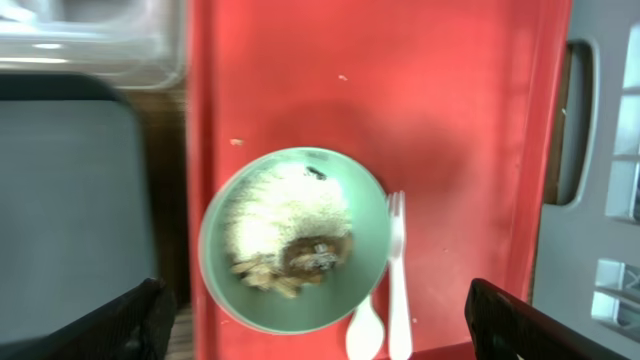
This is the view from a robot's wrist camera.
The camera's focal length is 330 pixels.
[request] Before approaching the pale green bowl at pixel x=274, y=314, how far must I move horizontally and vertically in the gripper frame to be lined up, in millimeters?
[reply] Move 30mm to the left and 101mm down.
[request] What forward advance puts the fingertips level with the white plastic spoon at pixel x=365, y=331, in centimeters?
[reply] Looks like 11.7cm.
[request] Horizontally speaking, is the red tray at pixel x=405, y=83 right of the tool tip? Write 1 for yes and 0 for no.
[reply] 1
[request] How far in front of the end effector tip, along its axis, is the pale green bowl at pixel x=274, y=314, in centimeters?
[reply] About 8.2cm.
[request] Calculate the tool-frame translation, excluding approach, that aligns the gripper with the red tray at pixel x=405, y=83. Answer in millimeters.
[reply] You'd move 67mm to the right and 29mm up.
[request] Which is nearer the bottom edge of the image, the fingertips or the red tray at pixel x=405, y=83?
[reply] The fingertips are nearer the bottom of the image than the red tray at pixel x=405, y=83.
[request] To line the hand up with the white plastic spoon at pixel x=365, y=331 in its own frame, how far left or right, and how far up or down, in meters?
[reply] Shift 0.038m to the right and 0.160m down.
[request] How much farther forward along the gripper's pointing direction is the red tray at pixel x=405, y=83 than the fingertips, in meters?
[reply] It's 0.190m.
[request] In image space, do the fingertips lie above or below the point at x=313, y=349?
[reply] The fingertips appear above the point at x=313, y=349 in the photo.
